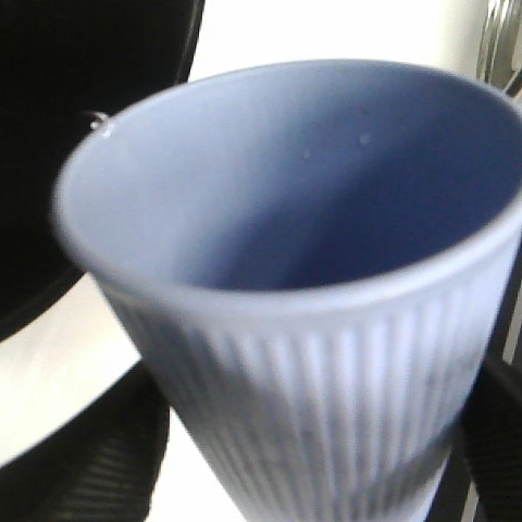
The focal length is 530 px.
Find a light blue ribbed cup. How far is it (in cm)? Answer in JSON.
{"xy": [294, 231], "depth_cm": 13.9}
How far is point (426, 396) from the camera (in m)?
0.081
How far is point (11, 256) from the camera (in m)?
0.165
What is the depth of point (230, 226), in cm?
13.0
